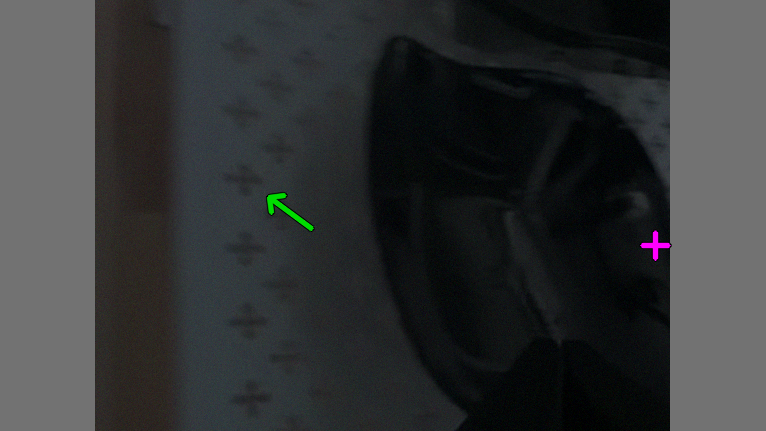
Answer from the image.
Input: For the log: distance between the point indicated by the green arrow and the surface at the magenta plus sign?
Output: 0.096m
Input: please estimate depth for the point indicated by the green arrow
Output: 0.151m
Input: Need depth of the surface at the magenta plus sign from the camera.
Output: 0.154m
